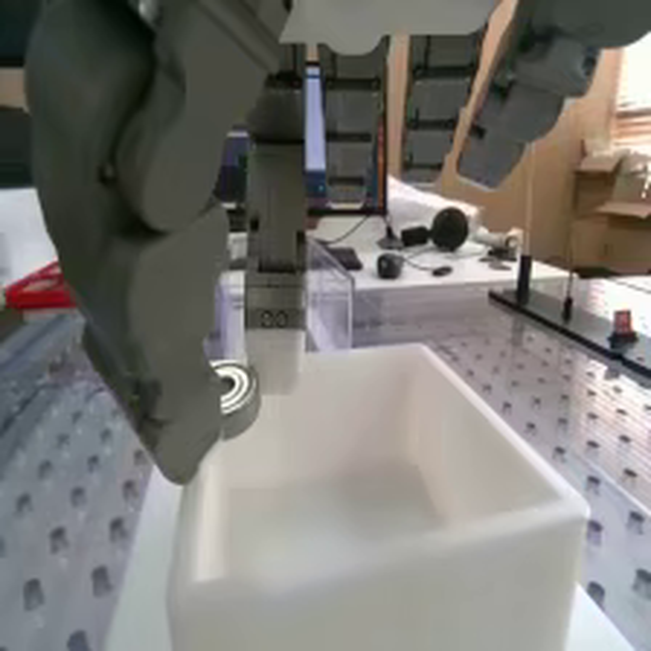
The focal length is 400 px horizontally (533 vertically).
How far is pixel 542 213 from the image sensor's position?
313.5 cm

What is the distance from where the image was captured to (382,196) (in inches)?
45.38

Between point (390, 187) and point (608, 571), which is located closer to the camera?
point (608, 571)

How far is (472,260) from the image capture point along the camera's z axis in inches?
42.87

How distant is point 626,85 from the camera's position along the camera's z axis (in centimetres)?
306.2

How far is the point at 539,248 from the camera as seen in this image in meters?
3.188

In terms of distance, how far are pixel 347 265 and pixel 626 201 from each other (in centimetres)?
292.1

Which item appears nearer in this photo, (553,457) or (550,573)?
(550,573)

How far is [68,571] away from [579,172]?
372.0cm

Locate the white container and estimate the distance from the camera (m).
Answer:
(379, 559), 0.098 m

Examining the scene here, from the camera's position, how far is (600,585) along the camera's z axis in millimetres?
163

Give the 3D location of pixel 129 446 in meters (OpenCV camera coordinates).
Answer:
(-0.123, 0.057, 0.244)

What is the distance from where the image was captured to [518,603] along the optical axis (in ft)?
0.359

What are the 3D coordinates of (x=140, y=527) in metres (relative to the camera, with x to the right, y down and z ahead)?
(-0.090, 0.073, 0.188)

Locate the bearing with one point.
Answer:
(236, 390)

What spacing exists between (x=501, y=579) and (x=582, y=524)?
0.085 feet

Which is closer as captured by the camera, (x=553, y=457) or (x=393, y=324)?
(x=553, y=457)

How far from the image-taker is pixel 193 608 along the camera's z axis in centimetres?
9.0

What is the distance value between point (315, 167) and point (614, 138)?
3171mm
